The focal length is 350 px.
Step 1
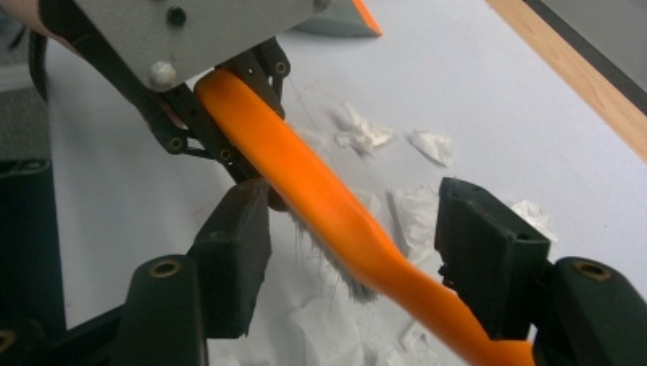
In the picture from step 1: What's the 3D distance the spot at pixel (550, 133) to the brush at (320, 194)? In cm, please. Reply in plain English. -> That's roughly 32.1 cm.
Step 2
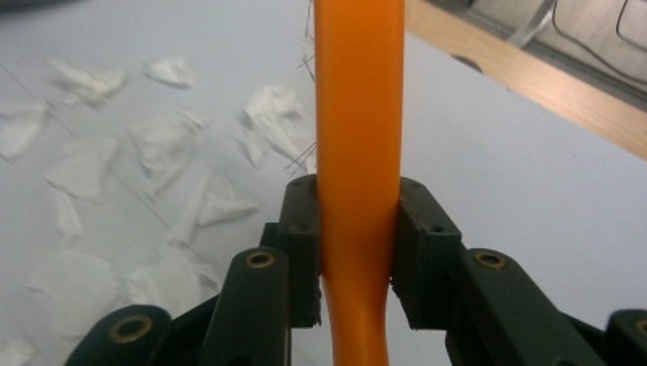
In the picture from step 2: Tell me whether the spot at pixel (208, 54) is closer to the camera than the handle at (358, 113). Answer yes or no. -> no
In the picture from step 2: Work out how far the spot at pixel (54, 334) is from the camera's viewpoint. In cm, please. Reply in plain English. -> Somewhere near 19.2 cm.
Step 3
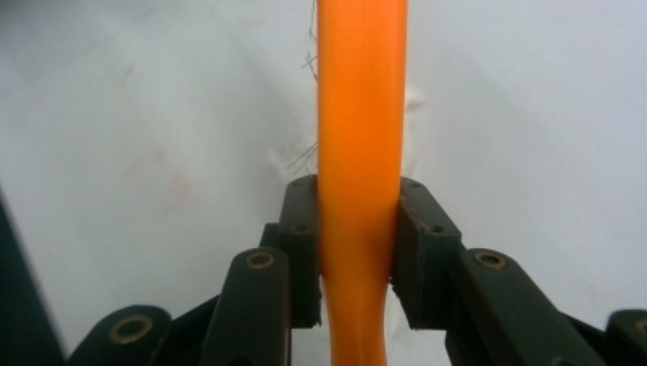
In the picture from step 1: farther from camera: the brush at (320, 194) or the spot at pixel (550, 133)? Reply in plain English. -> The spot at pixel (550, 133) is farther.
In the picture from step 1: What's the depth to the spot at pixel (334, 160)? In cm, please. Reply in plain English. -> Around 29.2 cm.
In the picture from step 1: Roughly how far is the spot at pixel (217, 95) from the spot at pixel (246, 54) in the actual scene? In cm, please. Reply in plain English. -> That's roughly 2.3 cm.
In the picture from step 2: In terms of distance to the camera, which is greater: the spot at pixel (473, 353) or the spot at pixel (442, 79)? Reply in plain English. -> The spot at pixel (442, 79) is the more distant one.
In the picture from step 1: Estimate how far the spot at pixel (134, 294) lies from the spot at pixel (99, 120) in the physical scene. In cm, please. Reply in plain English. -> roughly 27.0 cm
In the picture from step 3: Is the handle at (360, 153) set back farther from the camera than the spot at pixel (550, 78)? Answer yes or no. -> no
